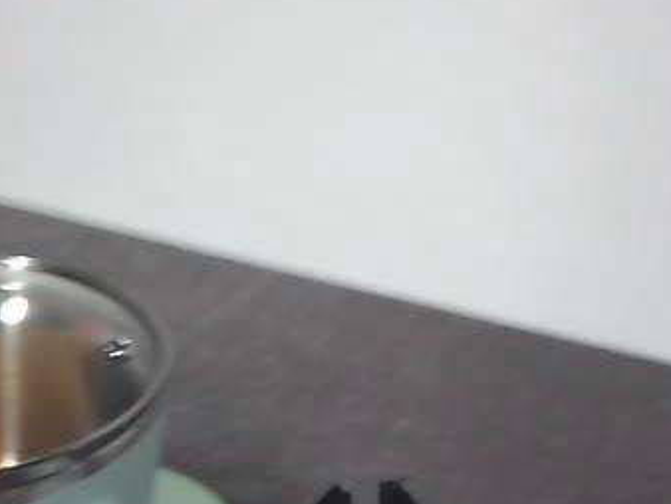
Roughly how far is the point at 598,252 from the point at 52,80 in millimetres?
494

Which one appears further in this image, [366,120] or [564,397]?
[366,120]

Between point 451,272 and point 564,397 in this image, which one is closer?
point 564,397

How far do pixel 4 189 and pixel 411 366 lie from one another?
44.8cm

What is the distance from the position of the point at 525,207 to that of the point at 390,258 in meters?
0.124

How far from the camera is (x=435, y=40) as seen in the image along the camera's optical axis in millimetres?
696

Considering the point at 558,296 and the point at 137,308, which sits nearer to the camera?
the point at 137,308

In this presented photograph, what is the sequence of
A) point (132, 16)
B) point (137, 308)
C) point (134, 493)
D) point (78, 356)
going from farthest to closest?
point (132, 16) > point (137, 308) > point (78, 356) > point (134, 493)

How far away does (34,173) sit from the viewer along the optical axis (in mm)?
849

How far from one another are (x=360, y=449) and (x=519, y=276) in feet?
0.845

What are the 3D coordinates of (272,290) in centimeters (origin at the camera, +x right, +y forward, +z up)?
(-5.3, 75.4, -3.3)

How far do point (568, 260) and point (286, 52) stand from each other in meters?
0.284

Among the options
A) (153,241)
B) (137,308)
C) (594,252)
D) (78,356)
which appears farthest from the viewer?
(153,241)

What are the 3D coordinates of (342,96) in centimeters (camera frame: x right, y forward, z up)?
(0.6, 73.3, 12.6)

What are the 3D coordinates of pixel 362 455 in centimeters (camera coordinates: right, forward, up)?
(1.6, 53.7, -12.4)

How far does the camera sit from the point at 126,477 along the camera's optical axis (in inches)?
11.28

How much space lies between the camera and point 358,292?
773 millimetres

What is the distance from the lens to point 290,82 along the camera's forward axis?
74.3 cm

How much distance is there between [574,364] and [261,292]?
26.1 centimetres

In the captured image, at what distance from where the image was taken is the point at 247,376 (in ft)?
2.009

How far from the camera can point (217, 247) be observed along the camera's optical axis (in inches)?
32.08

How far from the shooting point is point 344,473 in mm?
519

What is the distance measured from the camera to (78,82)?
802mm
